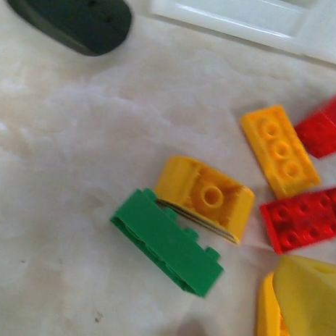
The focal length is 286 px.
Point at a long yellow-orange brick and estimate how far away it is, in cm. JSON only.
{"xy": [279, 151], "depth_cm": 20.4}
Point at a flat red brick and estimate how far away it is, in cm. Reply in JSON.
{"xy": [310, 218], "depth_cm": 17.9}
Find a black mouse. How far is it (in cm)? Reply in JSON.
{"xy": [68, 14], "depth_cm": 18.9}
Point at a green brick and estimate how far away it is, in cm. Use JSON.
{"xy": [167, 242], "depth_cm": 14.9}
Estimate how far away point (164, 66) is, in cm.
21.9
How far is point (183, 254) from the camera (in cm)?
14.9
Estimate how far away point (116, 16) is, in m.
0.201
